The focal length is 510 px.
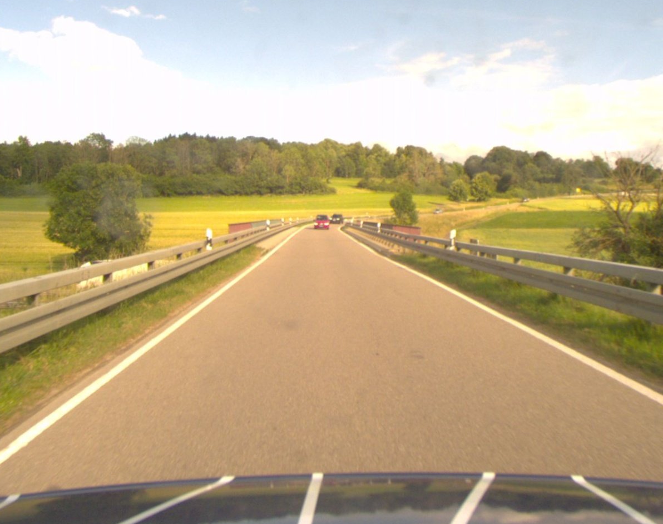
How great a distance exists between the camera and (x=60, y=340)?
555 cm

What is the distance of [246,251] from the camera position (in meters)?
20.7

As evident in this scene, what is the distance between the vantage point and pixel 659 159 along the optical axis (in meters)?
19.3

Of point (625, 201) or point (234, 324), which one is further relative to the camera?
point (625, 201)

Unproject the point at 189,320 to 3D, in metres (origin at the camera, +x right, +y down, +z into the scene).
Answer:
(-2.38, 0.96, 8.49)

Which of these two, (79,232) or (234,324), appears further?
(79,232)

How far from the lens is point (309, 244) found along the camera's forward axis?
94.7 ft

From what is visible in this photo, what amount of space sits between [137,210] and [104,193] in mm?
6689

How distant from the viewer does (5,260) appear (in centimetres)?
6914

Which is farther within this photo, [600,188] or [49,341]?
[600,188]

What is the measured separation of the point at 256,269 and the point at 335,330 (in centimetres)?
745

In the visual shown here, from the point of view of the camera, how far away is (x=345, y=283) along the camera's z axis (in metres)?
16.4

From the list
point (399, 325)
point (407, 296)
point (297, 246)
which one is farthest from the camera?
point (297, 246)

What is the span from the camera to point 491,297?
33.7ft

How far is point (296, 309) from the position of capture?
939 centimetres

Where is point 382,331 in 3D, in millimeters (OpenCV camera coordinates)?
(885, 1220, 9201)

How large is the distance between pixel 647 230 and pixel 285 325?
17.9m

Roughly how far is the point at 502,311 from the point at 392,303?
2.96 m

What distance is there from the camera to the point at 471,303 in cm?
1129

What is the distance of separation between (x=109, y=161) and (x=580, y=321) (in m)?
58.6

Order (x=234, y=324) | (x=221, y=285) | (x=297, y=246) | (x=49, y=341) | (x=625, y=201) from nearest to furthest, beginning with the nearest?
(x=49, y=341)
(x=234, y=324)
(x=221, y=285)
(x=625, y=201)
(x=297, y=246)

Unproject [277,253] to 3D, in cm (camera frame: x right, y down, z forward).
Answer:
(-250, -41, 2260)

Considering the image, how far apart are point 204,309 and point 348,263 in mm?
14820
